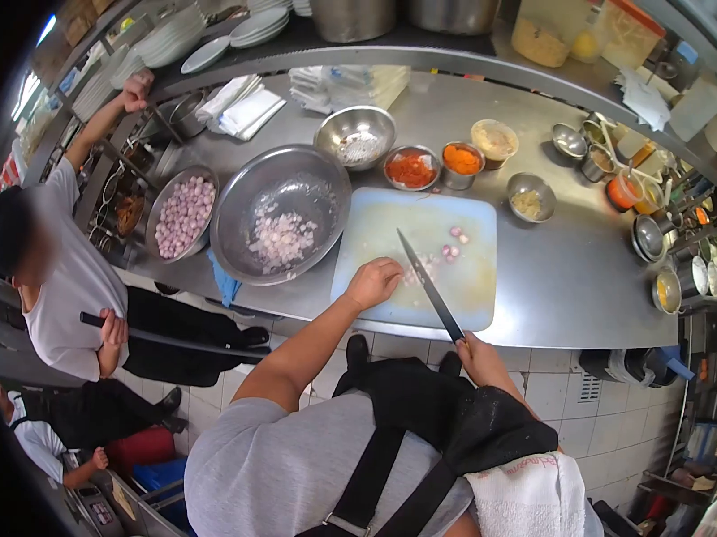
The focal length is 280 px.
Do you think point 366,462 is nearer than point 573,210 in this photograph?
Yes

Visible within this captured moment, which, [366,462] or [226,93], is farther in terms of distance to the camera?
[226,93]

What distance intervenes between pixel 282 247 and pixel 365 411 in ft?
1.790

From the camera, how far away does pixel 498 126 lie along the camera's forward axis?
670 mm

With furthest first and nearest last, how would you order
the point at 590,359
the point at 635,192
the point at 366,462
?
the point at 590,359 → the point at 635,192 → the point at 366,462

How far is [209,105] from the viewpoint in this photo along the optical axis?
33.95 inches

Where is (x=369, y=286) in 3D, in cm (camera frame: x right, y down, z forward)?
(2.1, 3.6, 55.0)

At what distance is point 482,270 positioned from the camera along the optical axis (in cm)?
61.1

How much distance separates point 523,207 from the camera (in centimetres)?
65.9

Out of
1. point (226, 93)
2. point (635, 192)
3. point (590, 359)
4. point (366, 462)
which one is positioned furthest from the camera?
point (590, 359)

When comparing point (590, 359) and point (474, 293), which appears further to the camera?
point (590, 359)

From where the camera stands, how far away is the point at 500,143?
65.9 cm

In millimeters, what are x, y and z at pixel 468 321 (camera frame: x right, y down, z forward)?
(248, 124, 590)

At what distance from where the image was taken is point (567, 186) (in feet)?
2.221

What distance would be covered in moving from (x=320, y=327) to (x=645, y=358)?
54.97 inches

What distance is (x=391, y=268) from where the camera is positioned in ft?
1.893

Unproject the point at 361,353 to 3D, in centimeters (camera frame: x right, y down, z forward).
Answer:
(0.7, 44.0, 138.4)

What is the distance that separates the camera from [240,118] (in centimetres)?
85.7

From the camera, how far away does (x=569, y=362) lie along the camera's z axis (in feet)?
4.084

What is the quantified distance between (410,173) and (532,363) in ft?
4.260

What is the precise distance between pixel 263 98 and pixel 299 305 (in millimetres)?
824

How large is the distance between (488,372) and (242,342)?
1453 mm

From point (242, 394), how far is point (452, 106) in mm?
1299
